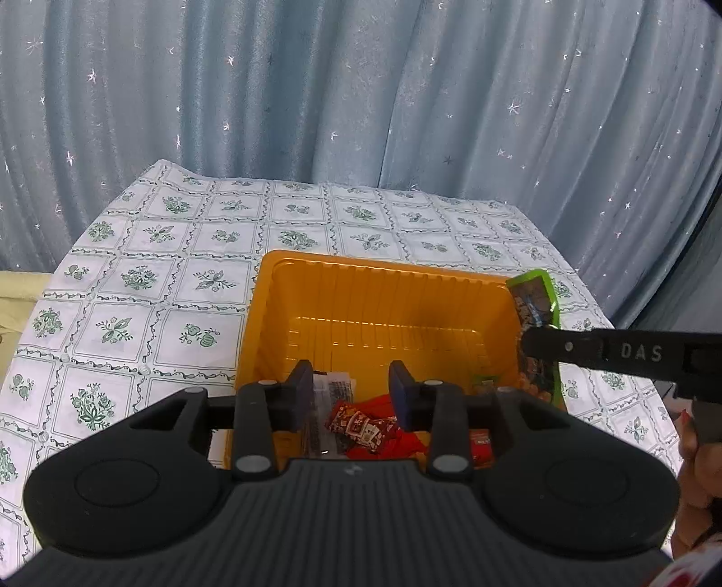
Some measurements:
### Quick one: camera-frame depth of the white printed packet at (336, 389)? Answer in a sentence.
It's about 27.4 centimeters away.

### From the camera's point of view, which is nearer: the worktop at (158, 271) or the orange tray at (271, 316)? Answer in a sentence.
I'd say the orange tray.

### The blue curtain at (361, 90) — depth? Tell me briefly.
Estimated at 50.2 centimeters.

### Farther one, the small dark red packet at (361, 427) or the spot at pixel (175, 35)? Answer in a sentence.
It's the spot at pixel (175, 35).

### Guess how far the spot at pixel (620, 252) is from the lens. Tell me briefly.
95.3 centimeters, roughly.

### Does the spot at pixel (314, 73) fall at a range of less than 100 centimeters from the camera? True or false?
True.

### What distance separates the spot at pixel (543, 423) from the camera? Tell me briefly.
7.5 centimeters.

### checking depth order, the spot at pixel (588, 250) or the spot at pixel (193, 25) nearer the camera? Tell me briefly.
The spot at pixel (193, 25), I think.

